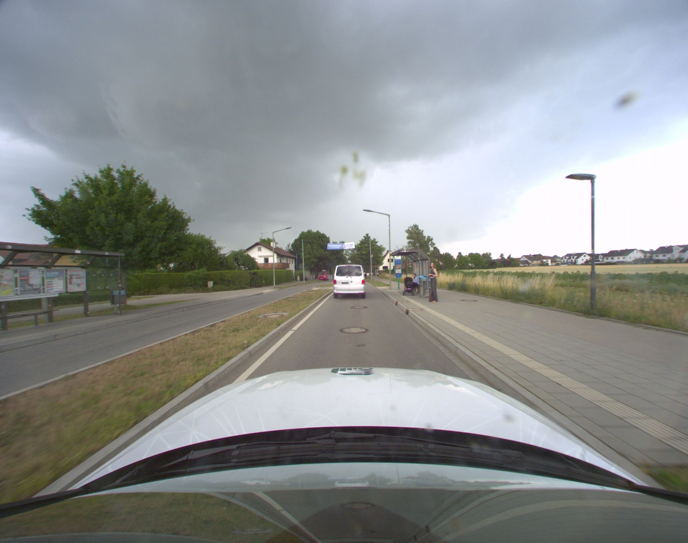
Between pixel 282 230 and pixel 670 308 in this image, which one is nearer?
pixel 670 308

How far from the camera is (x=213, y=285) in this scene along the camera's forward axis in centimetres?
2717

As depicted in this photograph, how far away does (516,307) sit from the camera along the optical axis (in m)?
9.47

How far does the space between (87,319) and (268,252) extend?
152 feet

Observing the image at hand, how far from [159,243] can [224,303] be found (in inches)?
179

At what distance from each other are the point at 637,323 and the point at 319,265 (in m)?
45.5

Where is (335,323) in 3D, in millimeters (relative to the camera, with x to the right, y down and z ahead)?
(-391, 1569, 7588)

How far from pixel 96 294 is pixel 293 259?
48057 mm

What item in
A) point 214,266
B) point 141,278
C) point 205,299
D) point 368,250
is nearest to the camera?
point 205,299

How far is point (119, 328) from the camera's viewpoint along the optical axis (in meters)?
8.35

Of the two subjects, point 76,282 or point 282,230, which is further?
point 282,230

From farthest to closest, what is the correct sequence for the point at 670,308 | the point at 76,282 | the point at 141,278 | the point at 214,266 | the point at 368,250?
1. the point at 368,250
2. the point at 214,266
3. the point at 141,278
4. the point at 76,282
5. the point at 670,308

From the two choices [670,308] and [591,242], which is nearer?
[670,308]

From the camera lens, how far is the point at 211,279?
26.9 meters

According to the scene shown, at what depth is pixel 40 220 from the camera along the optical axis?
10678 mm

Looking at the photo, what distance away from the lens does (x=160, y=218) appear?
41.1 feet

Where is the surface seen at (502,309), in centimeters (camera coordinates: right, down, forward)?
(545, 138, 916)

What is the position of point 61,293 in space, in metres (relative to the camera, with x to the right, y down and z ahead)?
(-10.85, 0.88, 9.71)

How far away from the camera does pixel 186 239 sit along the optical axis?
13.7m

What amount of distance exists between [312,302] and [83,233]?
10.5 meters

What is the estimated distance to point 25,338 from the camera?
6632mm

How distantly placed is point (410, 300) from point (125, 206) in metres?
13.9

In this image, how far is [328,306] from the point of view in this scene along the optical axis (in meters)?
11.6
